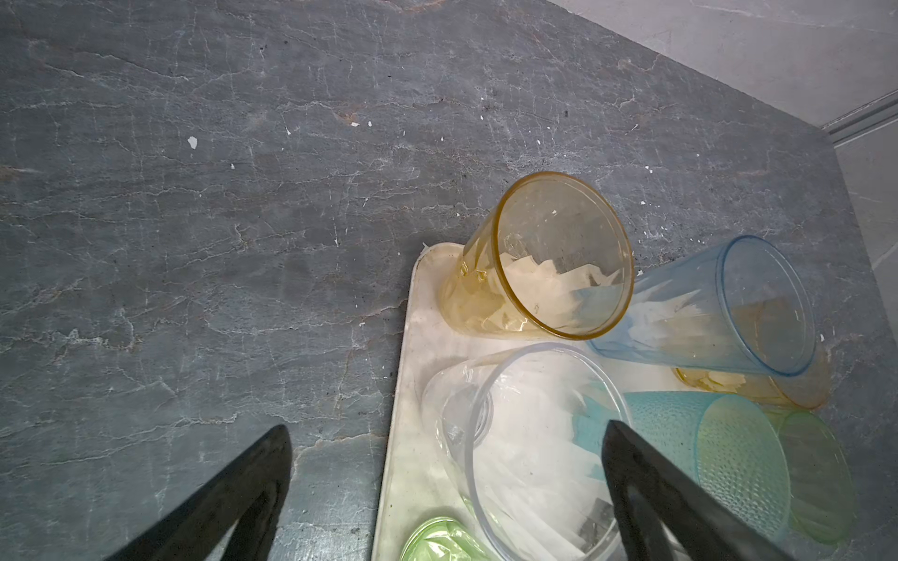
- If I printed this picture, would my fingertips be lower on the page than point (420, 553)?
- No.
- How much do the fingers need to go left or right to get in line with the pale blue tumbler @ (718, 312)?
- I'd say 6.4in to the right.
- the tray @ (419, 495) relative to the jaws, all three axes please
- 0.9in to the left, 6.3in down and 3.0in forward in the gripper frame.
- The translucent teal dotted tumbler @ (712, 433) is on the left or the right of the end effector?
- Easy: right.
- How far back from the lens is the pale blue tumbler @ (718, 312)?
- Somewhere near 7.4in.
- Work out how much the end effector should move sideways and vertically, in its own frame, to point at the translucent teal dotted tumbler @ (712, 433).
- To center the translucent teal dotted tumbler @ (712, 433) on the tool axis, the gripper moves 6.3in to the right and 3.2in down.
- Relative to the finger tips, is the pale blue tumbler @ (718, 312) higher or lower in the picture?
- The pale blue tumbler @ (718, 312) is higher in the picture.
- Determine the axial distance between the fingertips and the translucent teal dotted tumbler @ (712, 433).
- 2.5in.
